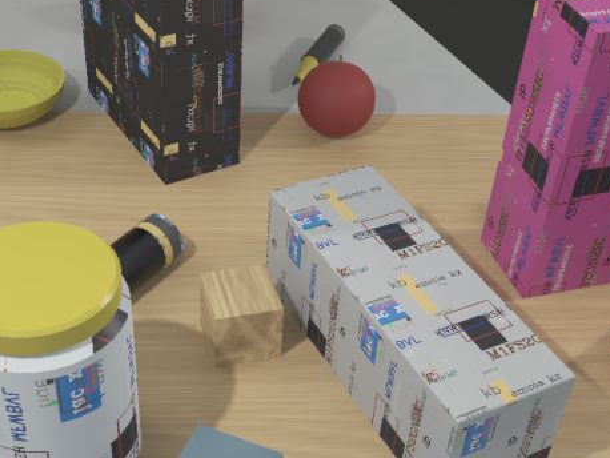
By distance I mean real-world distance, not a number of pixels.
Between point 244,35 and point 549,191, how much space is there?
1.321 ft

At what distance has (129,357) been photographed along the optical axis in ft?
1.481

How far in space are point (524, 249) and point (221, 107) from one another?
0.233 meters

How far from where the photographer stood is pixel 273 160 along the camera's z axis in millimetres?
734

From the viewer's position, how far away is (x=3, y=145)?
726 millimetres

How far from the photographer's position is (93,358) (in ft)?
1.376

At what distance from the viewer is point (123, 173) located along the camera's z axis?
2.323 feet

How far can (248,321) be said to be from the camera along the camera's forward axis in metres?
0.547

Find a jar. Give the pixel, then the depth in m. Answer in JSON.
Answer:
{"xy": [44, 365], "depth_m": 0.408}

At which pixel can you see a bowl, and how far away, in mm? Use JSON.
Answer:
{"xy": [1, 87], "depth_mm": 779}

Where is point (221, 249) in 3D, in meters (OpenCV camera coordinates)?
(-0.056, 0.014, 0.648)

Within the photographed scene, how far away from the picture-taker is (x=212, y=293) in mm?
554

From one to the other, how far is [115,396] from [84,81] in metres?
0.425

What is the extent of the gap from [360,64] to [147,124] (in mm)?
242

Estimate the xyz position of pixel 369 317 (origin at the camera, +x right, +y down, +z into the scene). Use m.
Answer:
(0.034, 0.046, 0.503)

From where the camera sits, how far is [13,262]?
43.1cm
